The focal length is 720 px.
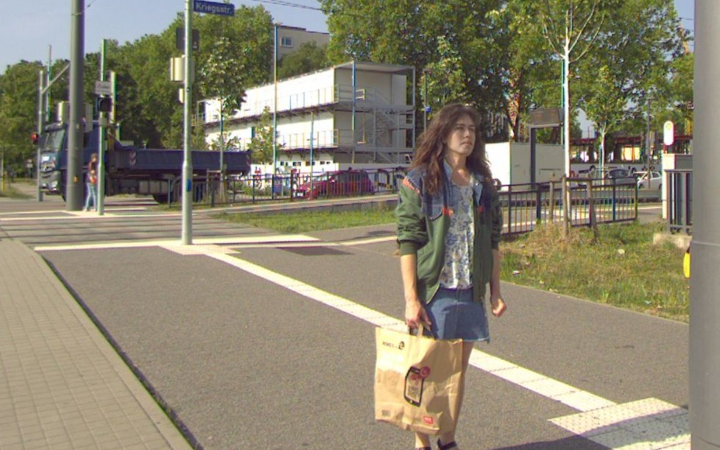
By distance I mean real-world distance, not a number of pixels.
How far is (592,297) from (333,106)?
43032mm

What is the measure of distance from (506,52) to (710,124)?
7078cm

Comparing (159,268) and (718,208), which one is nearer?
(718,208)

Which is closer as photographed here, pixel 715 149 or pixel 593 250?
pixel 715 149

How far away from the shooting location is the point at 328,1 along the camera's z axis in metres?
67.5

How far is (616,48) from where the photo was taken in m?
63.7

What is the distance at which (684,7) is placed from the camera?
11.3 ft

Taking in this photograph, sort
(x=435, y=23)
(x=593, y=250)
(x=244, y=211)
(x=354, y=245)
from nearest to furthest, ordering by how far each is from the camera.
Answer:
1. (x=593, y=250)
2. (x=354, y=245)
3. (x=244, y=211)
4. (x=435, y=23)

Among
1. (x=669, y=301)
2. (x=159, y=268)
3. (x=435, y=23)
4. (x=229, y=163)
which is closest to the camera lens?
(x=669, y=301)

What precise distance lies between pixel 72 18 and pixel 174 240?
1296cm

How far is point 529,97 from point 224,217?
48.7 meters

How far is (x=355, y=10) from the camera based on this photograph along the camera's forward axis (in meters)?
60.6

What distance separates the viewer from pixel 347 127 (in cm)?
5103

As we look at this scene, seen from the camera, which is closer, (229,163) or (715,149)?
(715,149)

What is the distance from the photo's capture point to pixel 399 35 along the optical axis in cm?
5996

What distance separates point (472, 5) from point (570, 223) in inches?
2373

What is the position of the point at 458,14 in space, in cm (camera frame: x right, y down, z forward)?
(898, -1848, 6461)

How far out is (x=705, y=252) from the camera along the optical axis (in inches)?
134

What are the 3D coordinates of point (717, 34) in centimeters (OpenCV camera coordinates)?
(168, -86, 329)

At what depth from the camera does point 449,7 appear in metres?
64.6

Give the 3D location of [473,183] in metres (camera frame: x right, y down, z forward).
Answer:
(0.53, -0.19, 3.38)

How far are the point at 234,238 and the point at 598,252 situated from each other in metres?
6.22

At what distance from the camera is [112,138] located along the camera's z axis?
2978cm
